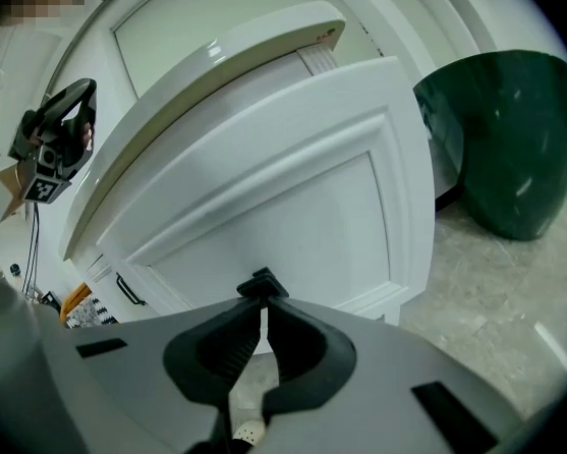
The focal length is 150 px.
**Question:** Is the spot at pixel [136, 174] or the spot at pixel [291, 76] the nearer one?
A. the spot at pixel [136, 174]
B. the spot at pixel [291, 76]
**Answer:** B

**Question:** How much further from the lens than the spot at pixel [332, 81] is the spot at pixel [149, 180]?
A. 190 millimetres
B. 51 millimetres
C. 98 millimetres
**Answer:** B

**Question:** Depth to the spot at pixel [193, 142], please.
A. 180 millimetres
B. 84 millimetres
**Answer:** A

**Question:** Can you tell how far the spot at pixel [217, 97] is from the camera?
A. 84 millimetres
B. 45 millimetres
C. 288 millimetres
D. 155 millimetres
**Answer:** D

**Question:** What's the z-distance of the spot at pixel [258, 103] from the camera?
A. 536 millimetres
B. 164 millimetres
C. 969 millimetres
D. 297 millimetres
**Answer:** B

